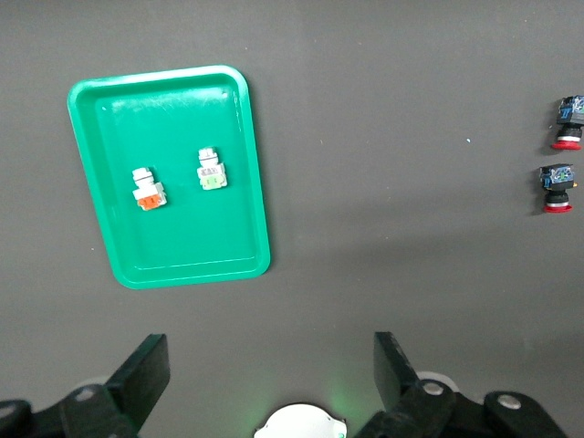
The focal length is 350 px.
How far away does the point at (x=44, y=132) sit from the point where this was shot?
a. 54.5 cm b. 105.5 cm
a

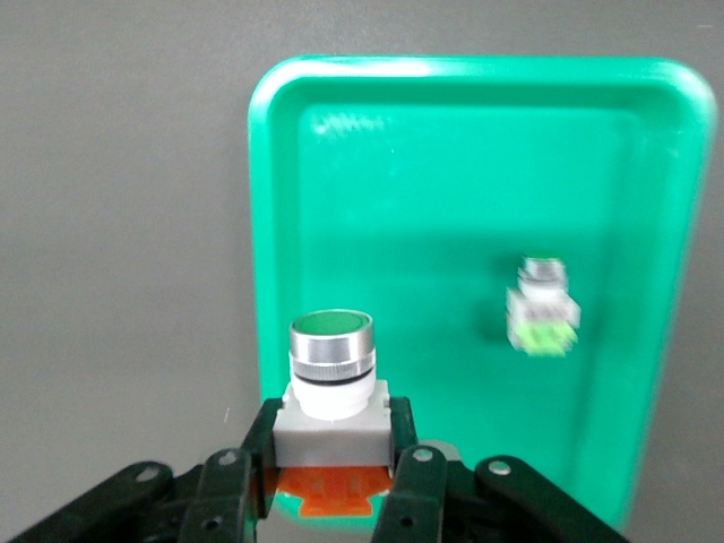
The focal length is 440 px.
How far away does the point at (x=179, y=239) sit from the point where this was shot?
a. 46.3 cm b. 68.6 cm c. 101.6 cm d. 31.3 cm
d

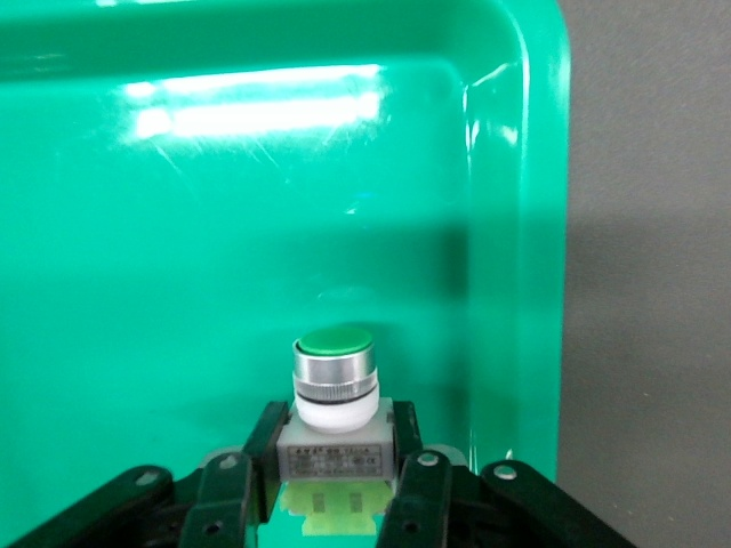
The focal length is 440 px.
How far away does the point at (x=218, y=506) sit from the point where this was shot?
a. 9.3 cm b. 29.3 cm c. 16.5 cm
a

